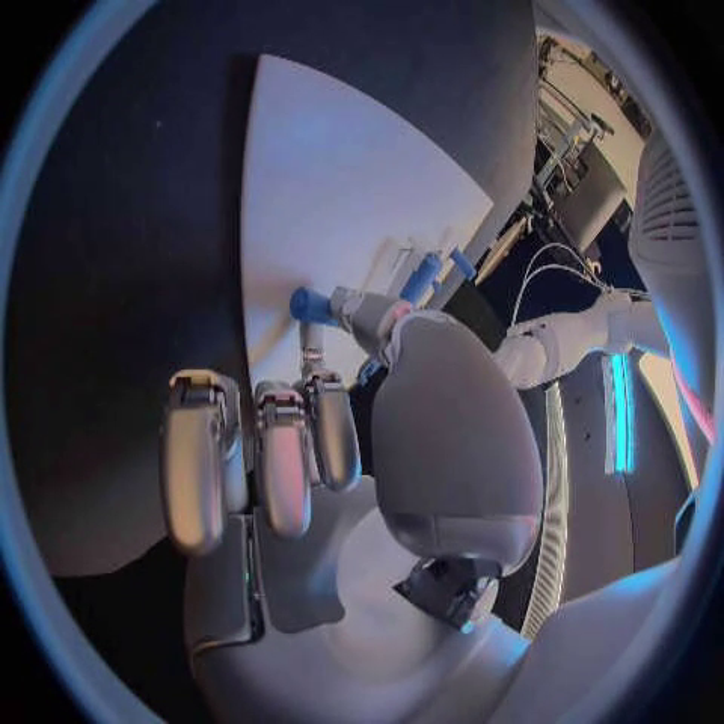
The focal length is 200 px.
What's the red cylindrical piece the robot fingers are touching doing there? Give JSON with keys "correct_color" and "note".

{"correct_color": "blue", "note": "The cylindrical piece at the fingertips is blue, not red; it appears to be held between them."}

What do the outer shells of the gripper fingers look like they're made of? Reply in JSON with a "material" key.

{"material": "smooth hard plastic or metal"}

Estimate depth: the surface at [385, 220].

12.6 cm

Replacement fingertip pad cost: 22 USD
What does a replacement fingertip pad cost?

A replacement fingertip pad costs 22 USD.

What's the depth of the spot at [334, 165] in this frame?

7.4 cm

Tell me which of the surface at [421, 260] and the surface at [252, 201] is more distant from the lens.

the surface at [421, 260]

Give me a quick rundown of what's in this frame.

A round fisheye view shows a grey robot hand with its fingertips at a blue cylindrical piece, over a pale flat surface with more blue pieces nearby. Part of a white robot body and arm shows on the right, with a glowing cyan strip below the arm. The upper right background has cluttered equipment and cables.

